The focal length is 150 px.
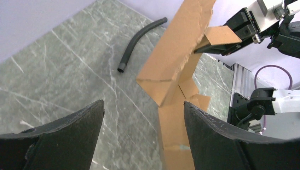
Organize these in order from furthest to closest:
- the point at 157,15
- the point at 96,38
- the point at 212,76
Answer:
the point at 157,15
the point at 212,76
the point at 96,38

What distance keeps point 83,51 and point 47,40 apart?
11.7 centimetres

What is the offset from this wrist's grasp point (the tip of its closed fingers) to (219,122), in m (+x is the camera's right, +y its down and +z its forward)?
(0.049, 0.005, -0.057)

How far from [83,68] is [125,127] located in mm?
228

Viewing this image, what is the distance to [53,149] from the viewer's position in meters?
0.071

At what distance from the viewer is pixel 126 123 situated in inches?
17.48

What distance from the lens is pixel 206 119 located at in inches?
3.81

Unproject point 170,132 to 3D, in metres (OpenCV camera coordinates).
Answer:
(0.029, 0.065, 0.215)

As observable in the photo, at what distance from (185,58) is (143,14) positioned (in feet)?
2.041

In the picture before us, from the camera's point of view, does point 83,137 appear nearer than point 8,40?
Yes

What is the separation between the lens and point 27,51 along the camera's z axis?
0.457m

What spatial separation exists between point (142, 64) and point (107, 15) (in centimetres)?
27.4

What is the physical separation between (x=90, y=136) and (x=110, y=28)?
0.568 m

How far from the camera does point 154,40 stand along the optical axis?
25.84 inches

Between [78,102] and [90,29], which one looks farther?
[90,29]

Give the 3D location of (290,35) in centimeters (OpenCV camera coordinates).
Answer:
(30.9, -11.0, 33.1)

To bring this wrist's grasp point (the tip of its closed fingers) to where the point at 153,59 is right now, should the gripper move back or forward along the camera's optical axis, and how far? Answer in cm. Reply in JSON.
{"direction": "forward", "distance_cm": 9.4}

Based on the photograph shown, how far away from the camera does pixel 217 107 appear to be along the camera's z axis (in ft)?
1.908

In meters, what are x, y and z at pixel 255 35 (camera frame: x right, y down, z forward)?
(0.216, -0.104, 0.310)

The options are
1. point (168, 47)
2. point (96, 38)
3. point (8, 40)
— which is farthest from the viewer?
point (96, 38)

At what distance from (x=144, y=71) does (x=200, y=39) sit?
99 mm

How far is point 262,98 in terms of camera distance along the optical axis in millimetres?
468

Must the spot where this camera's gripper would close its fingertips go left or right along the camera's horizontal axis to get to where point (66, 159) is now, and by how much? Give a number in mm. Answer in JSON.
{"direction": "left", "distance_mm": 39}

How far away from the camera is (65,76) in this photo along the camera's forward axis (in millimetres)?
455

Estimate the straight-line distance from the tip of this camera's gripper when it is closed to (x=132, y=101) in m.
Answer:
0.340

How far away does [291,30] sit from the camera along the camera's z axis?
0.336 m
